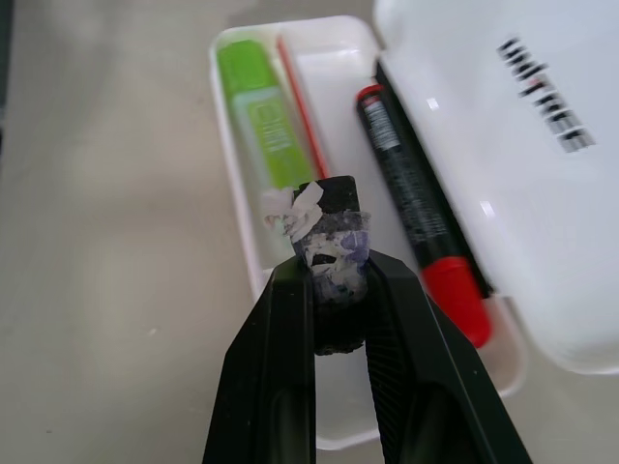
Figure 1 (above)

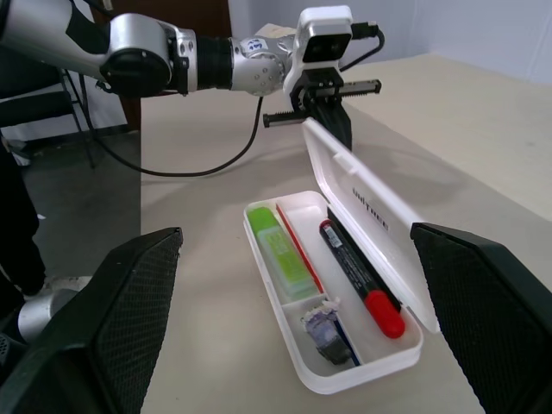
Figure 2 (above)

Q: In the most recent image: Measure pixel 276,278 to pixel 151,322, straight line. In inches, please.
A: That's roughly 8.8 in.
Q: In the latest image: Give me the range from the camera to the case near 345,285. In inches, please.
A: Depth: 11.3 in.
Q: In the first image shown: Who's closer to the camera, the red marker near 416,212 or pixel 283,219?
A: Closer: pixel 283,219
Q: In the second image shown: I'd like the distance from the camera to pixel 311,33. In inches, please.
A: I'd say 11.6 in.
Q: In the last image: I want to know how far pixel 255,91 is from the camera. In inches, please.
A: That's 15.5 in.
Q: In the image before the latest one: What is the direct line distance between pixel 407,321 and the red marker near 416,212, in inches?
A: Best guess: 4.0 in.
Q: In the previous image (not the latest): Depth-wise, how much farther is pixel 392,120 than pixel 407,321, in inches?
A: 4.4 in more distance.
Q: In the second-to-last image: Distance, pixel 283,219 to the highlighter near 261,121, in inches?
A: About 3.9 in, straight-line.
